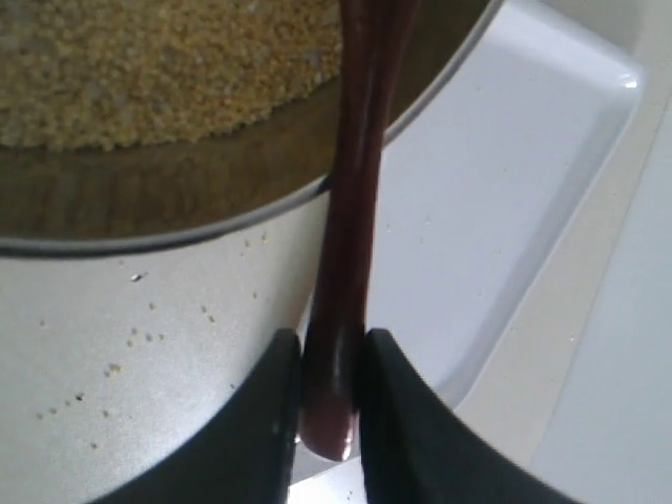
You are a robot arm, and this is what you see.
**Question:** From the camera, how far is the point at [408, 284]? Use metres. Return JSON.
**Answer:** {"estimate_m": 0.263}

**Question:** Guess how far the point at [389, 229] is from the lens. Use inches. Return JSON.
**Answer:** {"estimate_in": 9.0}

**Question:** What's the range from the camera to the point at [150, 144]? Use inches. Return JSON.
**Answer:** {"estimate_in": 3.8}

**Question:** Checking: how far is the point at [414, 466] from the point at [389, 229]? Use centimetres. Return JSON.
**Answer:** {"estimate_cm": 16.4}

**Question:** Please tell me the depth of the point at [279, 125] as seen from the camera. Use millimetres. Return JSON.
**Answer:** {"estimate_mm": 105}

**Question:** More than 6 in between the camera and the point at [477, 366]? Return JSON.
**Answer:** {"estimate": true}

